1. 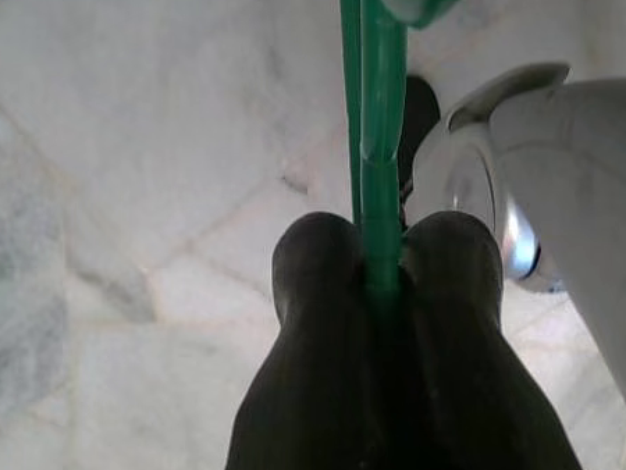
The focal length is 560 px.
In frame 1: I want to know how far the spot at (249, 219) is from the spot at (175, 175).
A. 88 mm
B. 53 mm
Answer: A
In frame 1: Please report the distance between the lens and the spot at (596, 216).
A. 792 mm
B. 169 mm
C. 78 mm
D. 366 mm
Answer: B
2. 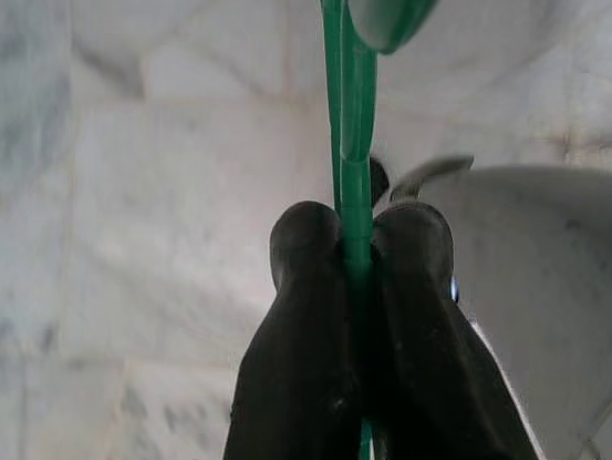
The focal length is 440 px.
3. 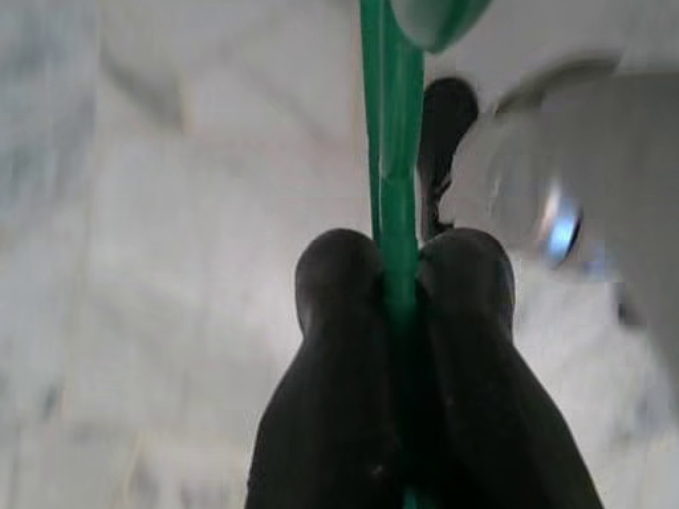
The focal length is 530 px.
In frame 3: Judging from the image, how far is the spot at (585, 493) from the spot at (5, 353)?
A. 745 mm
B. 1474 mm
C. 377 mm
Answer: A
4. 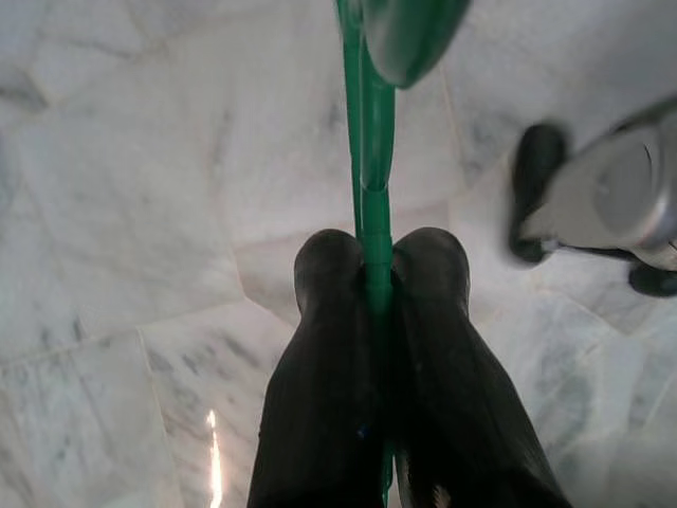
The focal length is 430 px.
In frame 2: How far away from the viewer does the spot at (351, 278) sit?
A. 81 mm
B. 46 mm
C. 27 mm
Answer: A
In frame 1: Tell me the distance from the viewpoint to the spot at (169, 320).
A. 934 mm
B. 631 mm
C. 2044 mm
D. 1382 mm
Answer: B
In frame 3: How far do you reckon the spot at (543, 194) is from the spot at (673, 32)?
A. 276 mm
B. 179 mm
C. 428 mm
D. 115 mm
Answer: C
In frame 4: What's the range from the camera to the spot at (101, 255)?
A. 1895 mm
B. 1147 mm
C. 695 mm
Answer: C
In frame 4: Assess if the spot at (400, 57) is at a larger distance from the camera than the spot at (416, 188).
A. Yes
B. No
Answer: B
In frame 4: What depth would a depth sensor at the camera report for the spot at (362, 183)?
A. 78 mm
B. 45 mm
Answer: A
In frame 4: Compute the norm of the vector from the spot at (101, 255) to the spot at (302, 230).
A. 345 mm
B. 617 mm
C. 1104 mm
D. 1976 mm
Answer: A
